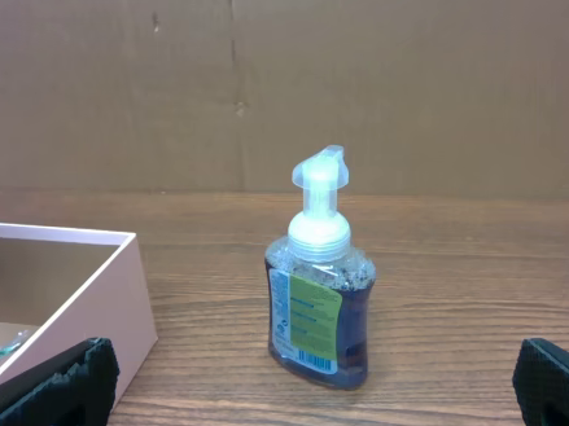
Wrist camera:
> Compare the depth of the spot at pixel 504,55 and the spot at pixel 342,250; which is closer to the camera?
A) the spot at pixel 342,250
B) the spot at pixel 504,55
A)
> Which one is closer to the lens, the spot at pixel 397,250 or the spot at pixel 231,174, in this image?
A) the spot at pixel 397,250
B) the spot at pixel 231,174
A)
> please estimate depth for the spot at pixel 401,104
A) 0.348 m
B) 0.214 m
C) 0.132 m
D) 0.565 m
D)
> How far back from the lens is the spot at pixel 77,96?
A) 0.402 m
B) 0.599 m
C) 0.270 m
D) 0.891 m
B)
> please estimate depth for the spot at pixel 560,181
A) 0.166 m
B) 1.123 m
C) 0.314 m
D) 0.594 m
D)
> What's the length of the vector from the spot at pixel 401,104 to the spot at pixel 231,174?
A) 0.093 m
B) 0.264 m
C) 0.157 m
B)
